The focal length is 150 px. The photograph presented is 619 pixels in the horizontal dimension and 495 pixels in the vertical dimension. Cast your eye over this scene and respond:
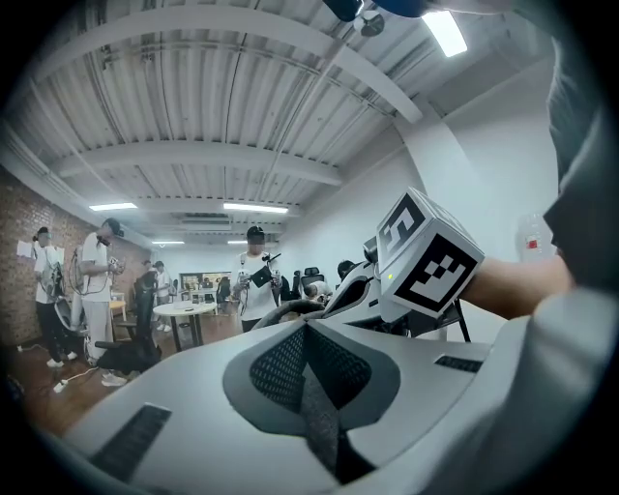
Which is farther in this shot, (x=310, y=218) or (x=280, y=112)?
(x=310, y=218)

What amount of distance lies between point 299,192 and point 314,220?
77.7cm

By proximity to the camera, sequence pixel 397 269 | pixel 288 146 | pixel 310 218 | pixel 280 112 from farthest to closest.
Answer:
pixel 310 218, pixel 288 146, pixel 280 112, pixel 397 269

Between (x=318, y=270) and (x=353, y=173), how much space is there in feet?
7.228

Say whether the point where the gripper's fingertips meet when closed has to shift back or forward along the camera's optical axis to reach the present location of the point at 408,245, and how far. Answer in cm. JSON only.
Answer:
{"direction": "back", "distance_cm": 2.0}

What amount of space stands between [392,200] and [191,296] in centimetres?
560.9

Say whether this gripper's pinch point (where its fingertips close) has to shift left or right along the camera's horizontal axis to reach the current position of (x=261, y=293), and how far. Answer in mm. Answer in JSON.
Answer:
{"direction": "left", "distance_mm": 430}

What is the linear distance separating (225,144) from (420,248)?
95.29 inches

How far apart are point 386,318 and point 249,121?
2229 millimetres

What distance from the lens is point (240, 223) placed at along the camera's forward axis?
433.3 centimetres

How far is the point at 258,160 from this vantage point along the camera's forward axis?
186.7cm

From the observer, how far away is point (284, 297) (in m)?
3.772

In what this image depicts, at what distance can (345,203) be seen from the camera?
2.693 metres

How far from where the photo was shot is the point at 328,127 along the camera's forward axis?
171.0 cm

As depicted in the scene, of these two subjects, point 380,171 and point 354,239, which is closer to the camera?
point 380,171

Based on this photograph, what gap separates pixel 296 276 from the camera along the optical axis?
13.923 feet

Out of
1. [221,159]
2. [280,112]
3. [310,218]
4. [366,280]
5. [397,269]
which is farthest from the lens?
[310,218]

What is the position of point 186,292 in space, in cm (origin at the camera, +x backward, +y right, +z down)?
(-383.0, -389.8, 157.5)

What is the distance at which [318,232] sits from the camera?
3438mm

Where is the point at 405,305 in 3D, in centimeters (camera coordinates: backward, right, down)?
(-9.1, 7.4, 4.6)

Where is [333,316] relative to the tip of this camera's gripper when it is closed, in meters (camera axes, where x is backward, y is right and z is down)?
(-0.061, 0.026, 0.038)

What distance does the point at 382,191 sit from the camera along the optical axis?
2.025m

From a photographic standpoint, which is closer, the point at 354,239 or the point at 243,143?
the point at 243,143

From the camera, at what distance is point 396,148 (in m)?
1.688

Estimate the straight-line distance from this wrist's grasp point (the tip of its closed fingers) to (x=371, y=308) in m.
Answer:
0.059

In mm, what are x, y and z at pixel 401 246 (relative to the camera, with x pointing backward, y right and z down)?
(-98, 71, 1)

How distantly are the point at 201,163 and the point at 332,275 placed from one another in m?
3.024
